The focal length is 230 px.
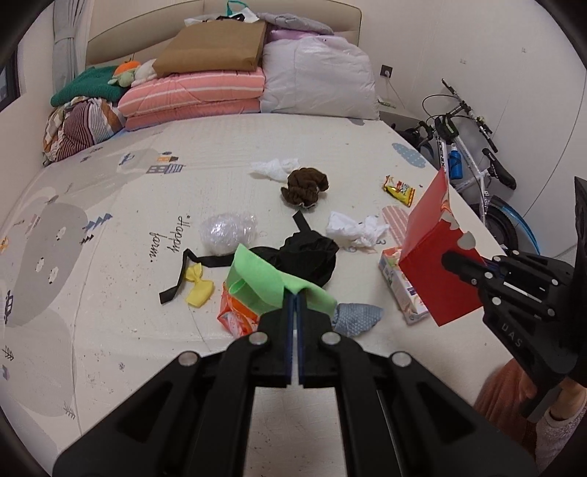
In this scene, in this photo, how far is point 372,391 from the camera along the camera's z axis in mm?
53

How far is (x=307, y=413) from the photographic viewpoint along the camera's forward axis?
0.209 m

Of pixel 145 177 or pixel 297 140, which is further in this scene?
pixel 297 140

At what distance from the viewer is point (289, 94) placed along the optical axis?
710mm

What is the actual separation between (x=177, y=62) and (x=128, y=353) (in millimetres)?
916

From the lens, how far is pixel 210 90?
0.646 m

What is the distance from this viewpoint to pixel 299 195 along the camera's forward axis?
0.402 m

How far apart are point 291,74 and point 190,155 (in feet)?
1.579

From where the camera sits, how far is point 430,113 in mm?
1151

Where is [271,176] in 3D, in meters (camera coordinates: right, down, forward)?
(-0.051, -0.134, 0.475)

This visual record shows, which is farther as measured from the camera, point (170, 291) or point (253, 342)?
point (170, 291)

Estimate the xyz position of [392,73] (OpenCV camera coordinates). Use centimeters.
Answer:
(69.2, -117.8, 117.9)

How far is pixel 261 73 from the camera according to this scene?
26.79 inches

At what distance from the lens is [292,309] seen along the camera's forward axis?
0.108m

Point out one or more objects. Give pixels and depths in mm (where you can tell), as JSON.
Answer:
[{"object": "black garment", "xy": [312, 257], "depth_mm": 276}, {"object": "clear plastic ball", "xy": [226, 233]}, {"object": "blue-grey cloth", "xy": [358, 317], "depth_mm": 260}, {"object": "yellow snack wrapper", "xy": [399, 190], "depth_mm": 480}, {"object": "yellow bow", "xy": [200, 288], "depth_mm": 295}, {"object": "brown scrunchie", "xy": [306, 187], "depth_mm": 403}]

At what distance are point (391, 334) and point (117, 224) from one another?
0.509 m

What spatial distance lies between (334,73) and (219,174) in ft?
1.987

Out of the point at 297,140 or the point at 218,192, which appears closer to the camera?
the point at 218,192
